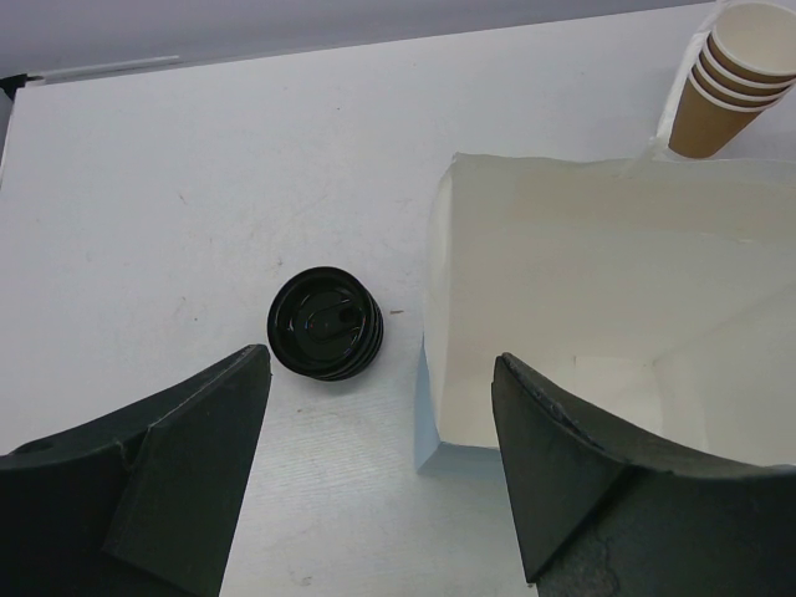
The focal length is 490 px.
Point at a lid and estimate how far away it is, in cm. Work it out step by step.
Pixel: (325, 317)
Endpoints: (284, 286), (365, 367)
Apparent span = √((365 - 284)² + (367 - 286)²) = 115 px
Physical span ≈ 9.4 cm
Distance from the camera = focal length × physical span / apparent span = 490 × 9.4 / 115 = 40.1 cm
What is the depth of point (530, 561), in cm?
10.5
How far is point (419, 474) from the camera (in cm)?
39.9
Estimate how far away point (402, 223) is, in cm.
49.4
